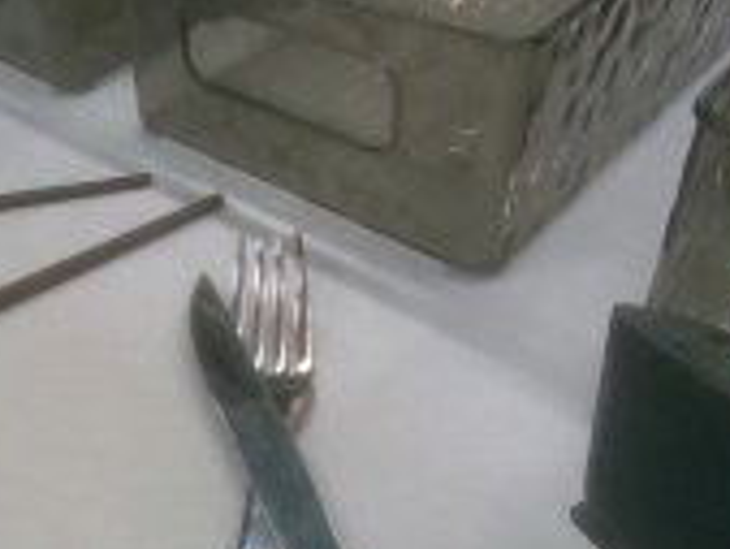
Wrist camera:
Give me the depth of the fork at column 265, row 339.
I'd estimate 0.265 m.
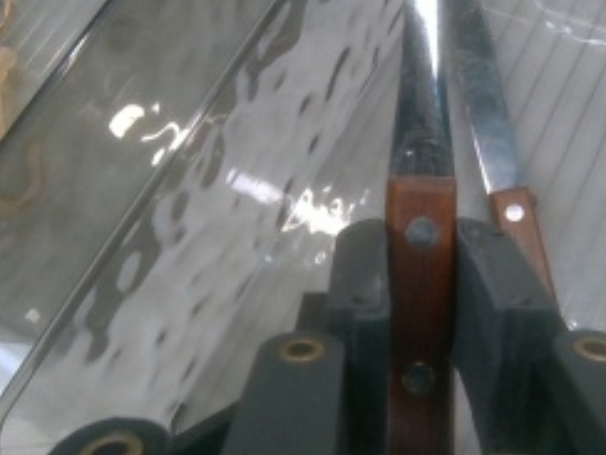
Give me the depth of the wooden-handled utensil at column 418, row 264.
I'd estimate 0.083 m.
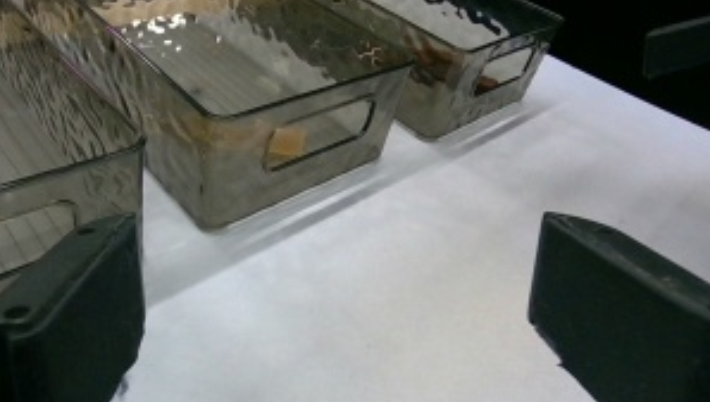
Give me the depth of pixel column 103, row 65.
I'd estimate 0.298 m.
